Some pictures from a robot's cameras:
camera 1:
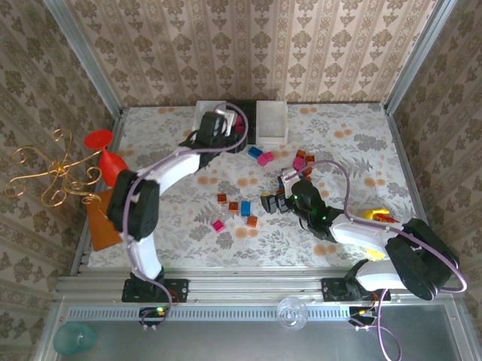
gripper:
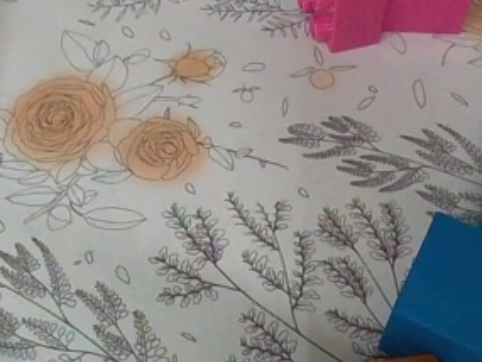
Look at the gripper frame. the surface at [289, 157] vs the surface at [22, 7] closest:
The surface at [289, 157]
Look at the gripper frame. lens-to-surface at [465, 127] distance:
9.1in
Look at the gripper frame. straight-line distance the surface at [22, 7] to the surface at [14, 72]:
1.4in
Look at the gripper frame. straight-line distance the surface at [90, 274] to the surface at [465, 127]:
5.3in
